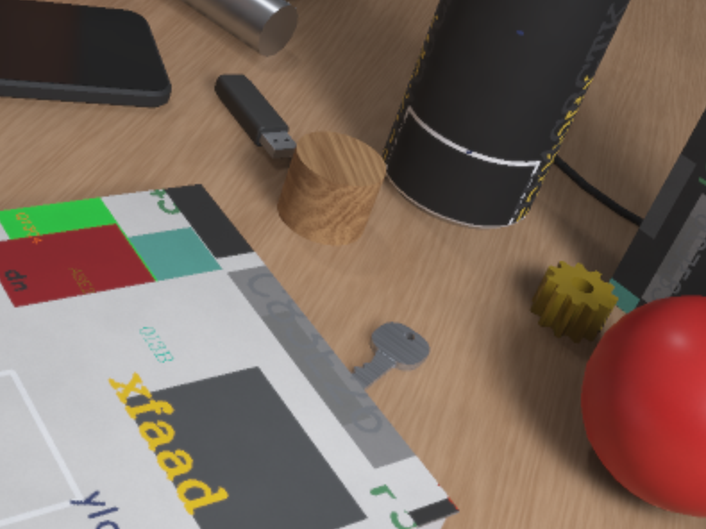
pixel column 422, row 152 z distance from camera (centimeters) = 46.2
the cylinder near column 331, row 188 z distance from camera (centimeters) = 42.4
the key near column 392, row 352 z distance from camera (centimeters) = 39.7
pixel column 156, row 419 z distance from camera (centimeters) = 31.9
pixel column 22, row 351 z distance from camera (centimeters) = 32.3
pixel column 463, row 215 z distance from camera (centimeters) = 46.8
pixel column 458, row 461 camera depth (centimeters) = 37.1
